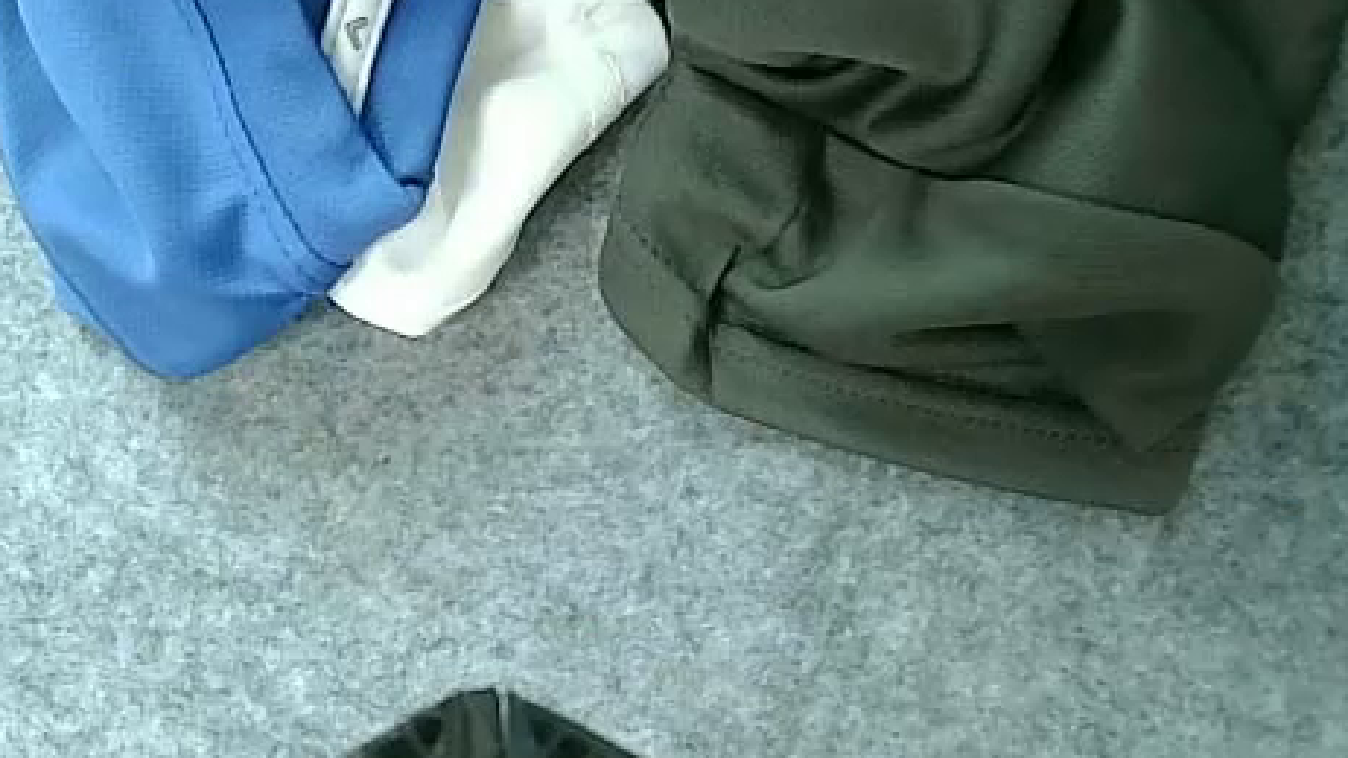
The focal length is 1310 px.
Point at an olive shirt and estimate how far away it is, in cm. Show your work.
Position in the image: (961, 123)
Opposite edges: (632, 151), (1286, 156)
Span in the image = √((1286 - 632)² + (156 - 151)²) = 654 px
Physical span ≈ 10.5 cm
Distance = focal length · physical span / span in the image = 1310 · 10.5 / 654 = 21.0 cm
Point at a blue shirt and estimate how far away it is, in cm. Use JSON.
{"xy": [188, 62], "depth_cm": 22.1}
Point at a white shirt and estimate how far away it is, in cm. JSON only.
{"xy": [497, 123], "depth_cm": 23.4}
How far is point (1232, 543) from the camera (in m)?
0.229
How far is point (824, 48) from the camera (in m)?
0.204
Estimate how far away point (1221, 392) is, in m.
0.228
